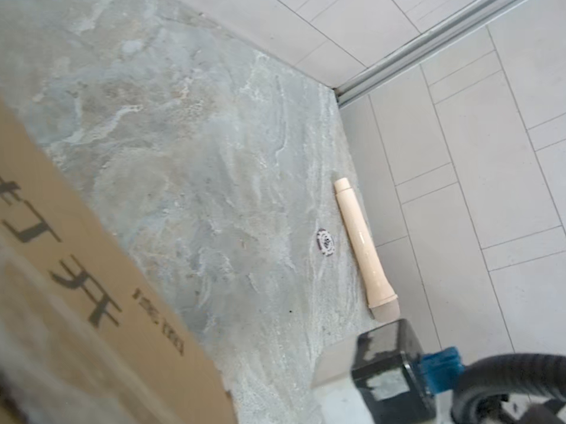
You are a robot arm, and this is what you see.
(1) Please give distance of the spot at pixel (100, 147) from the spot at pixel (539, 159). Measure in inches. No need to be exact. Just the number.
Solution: 25
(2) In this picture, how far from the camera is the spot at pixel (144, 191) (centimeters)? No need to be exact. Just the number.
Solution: 41
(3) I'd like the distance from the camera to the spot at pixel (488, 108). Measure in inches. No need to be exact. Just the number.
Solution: 27
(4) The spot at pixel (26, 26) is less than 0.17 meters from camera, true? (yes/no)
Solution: no
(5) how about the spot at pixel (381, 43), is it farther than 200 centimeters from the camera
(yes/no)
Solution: no
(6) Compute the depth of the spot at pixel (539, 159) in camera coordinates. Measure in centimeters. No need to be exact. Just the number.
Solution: 62
